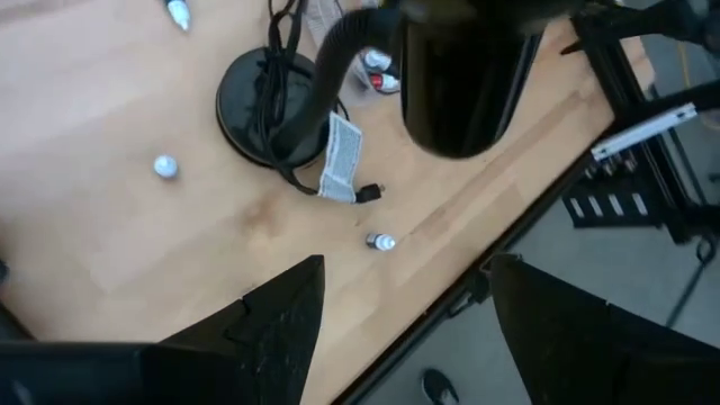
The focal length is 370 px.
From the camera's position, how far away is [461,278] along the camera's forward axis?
1.670ft

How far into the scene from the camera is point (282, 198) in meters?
0.406

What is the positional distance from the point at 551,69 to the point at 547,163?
0.164 metres

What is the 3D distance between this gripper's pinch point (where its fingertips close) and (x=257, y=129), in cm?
29.7

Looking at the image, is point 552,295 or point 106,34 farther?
point 106,34

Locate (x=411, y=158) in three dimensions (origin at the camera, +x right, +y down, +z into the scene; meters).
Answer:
(0.063, -0.064, 0.482)

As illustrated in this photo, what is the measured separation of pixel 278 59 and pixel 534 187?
0.435 m

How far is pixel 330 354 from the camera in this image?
42.0 cm

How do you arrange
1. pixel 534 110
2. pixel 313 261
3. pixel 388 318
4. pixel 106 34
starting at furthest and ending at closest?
pixel 534 110 > pixel 388 318 > pixel 106 34 > pixel 313 261

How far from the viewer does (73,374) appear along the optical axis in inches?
1.50

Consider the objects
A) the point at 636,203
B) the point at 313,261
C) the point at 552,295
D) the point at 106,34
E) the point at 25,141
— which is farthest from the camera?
the point at 636,203

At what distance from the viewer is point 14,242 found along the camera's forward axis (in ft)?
1.004

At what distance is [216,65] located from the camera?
1.259 ft

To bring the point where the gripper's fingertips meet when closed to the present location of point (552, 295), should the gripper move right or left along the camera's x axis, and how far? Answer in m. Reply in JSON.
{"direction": "right", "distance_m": 0.029}

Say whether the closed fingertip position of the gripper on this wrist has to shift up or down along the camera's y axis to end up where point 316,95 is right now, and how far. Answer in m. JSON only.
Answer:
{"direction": "up", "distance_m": 0.098}

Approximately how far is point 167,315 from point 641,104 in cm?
80.7

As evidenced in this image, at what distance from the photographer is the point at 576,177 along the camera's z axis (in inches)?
24.45

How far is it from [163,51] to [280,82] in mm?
122

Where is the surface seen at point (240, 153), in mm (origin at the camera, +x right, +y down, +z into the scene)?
(-132, -56, 389)

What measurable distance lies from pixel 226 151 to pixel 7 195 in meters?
0.182

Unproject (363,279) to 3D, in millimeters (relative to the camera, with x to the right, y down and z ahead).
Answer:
(1, 89, 444)

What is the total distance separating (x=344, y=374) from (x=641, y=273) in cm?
212.2

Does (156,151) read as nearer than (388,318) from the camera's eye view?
Yes

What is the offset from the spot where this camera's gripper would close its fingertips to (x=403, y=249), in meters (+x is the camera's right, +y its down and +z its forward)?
(0.041, 0.036, 0.360)

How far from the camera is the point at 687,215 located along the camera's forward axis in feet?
2.233

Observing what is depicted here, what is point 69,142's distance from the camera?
0.326m
